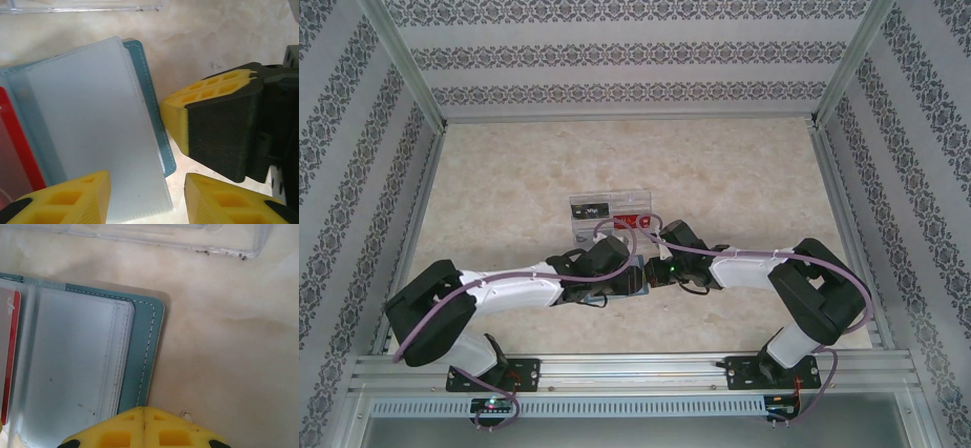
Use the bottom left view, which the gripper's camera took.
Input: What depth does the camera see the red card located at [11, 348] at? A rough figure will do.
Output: Maybe 12 centimeters.
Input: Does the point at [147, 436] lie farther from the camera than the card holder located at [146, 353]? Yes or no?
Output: no
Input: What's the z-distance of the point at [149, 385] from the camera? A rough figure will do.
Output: 9 centimeters.
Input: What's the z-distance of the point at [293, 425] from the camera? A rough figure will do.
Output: 7 centimeters, roughly.
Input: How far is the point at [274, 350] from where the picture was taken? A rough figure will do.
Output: The depth is 7 centimeters.
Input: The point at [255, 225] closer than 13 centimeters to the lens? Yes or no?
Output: yes
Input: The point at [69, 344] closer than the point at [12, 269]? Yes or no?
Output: yes
